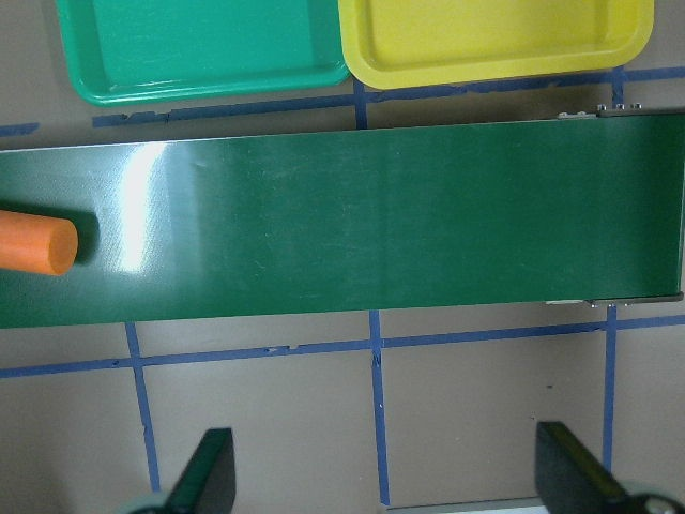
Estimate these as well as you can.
[request] Roughly how far is the surface at (97, 301) from the surface at (169, 236) in the actual scene? Use inches. Use a full sentence.
[reply] The vector from the surface at (97, 301) to the surface at (169, 236) has a length of 3.4 inches.
[request] Give the 3D distance separating the surface at (231, 233) and the surface at (376, 268). Use inches. Use a full sentence.
[reply] Taking depth into account, the surface at (231, 233) and the surface at (376, 268) are 4.9 inches apart.
[request] Depth to the surface at (661, 349), please. Use inches. Use a full sentence.
[reply] Relative to the camera, the surface at (661, 349) sits at a depth of 20.0 inches.
